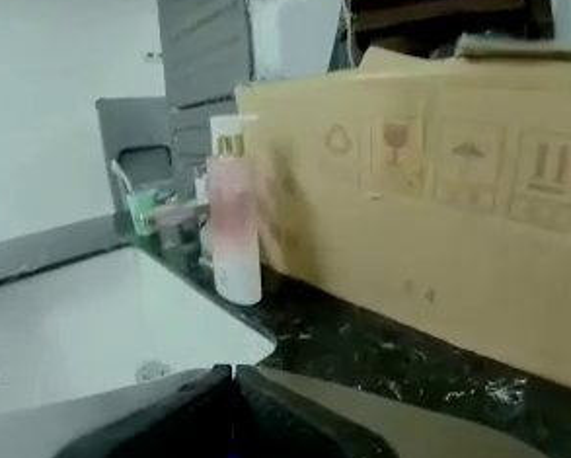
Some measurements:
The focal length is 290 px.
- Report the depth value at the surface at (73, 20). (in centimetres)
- 163.4 cm
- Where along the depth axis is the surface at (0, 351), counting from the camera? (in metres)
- 0.282 m
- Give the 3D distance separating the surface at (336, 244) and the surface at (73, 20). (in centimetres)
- 269.1 cm
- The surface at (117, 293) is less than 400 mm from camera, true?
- no
